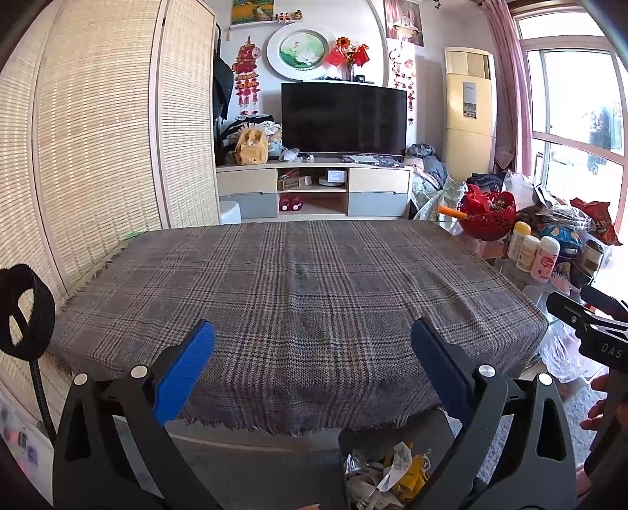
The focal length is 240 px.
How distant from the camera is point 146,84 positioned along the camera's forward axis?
1.741 ft

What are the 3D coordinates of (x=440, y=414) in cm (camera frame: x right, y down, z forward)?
(22.3, 28.5, 31.3)

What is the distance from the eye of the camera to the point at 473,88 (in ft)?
4.300

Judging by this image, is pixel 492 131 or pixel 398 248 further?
pixel 492 131

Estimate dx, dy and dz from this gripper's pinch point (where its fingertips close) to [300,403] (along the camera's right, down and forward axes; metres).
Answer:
(-0.017, 0.148, 0.123)

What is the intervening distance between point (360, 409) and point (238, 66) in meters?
2.416

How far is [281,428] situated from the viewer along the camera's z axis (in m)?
0.288

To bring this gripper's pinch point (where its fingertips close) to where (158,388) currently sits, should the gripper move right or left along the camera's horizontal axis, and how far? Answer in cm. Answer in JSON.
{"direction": "left", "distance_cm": 5.2}

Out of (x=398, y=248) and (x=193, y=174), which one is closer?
(x=398, y=248)

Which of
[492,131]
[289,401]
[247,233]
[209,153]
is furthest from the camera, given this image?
[492,131]

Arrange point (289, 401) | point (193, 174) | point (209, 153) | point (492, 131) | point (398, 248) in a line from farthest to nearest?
point (492, 131) > point (209, 153) > point (193, 174) > point (398, 248) > point (289, 401)

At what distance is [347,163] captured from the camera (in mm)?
1585

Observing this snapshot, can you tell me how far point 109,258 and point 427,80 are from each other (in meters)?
2.617

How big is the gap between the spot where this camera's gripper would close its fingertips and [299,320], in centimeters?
21.6

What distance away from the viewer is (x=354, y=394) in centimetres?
24.9

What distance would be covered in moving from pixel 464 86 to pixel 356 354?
2208mm

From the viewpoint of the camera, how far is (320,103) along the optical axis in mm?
1703

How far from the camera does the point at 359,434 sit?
0.303 m

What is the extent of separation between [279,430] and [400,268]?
0.370m

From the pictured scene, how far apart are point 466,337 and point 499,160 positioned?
206.8 centimetres

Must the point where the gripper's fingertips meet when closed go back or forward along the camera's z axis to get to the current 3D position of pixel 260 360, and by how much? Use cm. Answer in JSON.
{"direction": "forward", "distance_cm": 14.0}

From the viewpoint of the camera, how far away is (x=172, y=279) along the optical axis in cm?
42.5

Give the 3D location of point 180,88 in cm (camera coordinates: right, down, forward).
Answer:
(-55.2, -67.9, 71.3)

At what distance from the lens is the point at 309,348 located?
0.950ft

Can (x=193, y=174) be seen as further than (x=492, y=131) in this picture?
No

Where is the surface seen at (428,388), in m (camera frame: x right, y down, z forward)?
(0.159, 0.189, 0.272)

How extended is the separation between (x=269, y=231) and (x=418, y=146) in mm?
1791
